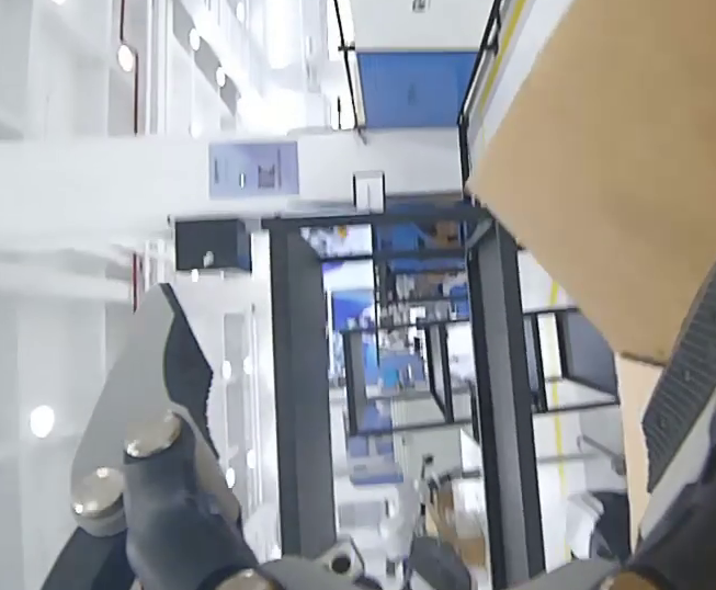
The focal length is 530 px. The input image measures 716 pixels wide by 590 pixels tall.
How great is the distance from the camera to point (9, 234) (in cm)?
377.4

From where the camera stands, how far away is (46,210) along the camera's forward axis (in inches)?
148.53

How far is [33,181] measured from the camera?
377.4cm

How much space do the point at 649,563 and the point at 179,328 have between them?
3.54 inches

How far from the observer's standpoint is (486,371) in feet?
3.335

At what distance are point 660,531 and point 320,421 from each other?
0.901 metres

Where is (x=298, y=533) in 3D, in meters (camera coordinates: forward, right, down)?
(0.768, -0.075, 0.319)

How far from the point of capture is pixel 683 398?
0.079 m

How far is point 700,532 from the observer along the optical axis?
0.060 metres

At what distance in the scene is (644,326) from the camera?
0.197m

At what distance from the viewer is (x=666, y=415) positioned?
8.3cm

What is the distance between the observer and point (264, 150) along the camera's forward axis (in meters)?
3.714

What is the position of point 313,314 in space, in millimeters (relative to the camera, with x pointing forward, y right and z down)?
(929, -76, 42)

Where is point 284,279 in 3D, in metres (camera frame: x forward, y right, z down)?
(0.784, -0.104, -0.014)
